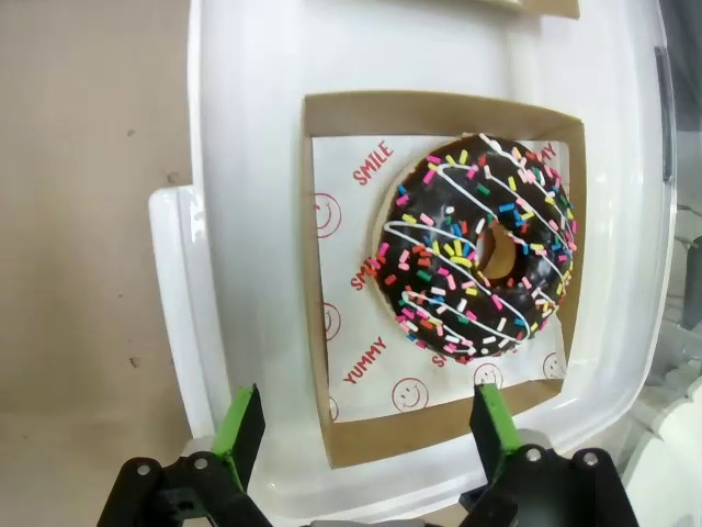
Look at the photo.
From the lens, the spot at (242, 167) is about 143 mm away.
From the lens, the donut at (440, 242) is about 140 mm away.
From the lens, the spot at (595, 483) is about 76 mm away.
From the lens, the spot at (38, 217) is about 122 mm away.
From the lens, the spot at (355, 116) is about 137 mm away.
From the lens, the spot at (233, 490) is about 79 mm away.
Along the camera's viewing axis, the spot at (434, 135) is 155 mm out.
